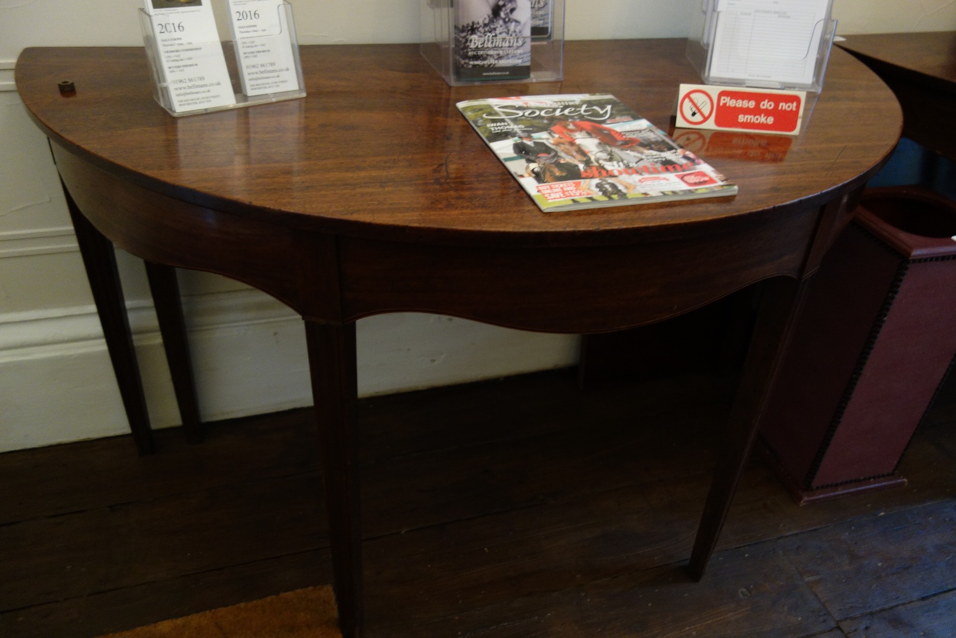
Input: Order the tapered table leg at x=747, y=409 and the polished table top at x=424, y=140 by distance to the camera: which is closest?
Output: The polished table top.
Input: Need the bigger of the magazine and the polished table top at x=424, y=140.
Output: The polished table top.
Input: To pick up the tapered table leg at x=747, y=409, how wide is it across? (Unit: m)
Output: 0.04 m.
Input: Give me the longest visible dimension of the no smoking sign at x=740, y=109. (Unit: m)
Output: 0.16 m.
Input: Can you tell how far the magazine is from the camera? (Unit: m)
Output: 1.20 m.
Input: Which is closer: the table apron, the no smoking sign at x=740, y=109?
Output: The table apron.
